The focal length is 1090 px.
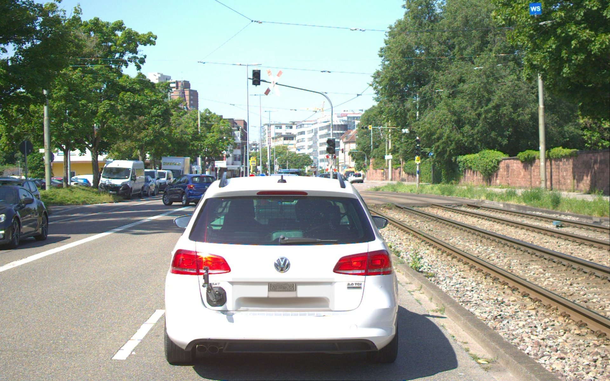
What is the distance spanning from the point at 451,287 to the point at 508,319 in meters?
2.94

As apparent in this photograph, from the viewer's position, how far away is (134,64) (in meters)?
74.2

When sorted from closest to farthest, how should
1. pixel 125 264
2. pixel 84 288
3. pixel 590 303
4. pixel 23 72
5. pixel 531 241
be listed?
1. pixel 590 303
2. pixel 84 288
3. pixel 125 264
4. pixel 531 241
5. pixel 23 72

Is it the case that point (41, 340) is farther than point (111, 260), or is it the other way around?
point (111, 260)

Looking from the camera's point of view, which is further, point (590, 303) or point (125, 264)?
point (125, 264)

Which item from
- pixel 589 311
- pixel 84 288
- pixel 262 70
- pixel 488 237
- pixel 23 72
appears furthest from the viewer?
pixel 262 70

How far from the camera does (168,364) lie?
25.3 feet

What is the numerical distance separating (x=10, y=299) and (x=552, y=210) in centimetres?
2624

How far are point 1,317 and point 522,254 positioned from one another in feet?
37.3

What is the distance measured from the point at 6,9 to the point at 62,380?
28600 mm

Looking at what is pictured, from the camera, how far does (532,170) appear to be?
220 feet

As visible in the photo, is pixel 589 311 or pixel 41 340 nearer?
pixel 41 340

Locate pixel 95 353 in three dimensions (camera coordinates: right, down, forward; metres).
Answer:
(-1.67, 1.34, 8.78)

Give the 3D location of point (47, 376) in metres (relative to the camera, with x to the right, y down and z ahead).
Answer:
(-1.85, 1.36, 7.88)

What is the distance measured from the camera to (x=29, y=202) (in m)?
24.0

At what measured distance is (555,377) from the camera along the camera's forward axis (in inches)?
294

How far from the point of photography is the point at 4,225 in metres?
22.0

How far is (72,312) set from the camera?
11.3 meters

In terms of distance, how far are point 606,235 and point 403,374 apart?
1834cm

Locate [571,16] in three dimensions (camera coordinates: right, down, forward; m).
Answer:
(10.33, -6.50, 41.84)

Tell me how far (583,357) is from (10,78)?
3443 cm

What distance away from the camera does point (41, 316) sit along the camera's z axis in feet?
35.8

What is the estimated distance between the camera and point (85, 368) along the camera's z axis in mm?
8246
